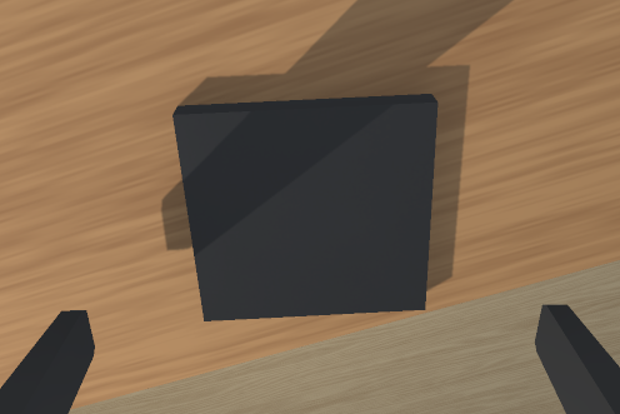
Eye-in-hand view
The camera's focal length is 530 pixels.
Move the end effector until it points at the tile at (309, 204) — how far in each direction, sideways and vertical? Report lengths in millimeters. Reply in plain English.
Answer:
Just 1 mm left and 25 mm up.
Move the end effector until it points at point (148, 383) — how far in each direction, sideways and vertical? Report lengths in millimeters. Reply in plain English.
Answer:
Just 46 mm left and 35 mm down.
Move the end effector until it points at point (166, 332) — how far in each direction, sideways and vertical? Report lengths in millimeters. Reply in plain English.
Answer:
Just 39 mm left and 16 mm down.
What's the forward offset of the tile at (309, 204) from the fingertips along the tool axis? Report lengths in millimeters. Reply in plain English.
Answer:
11 mm in the pointing direction.
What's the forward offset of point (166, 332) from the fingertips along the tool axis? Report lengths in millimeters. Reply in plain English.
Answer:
Point (166, 332) is 15 mm ahead.
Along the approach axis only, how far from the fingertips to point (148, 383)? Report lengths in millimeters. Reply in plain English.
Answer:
Point (148, 383) is 15 mm ahead.
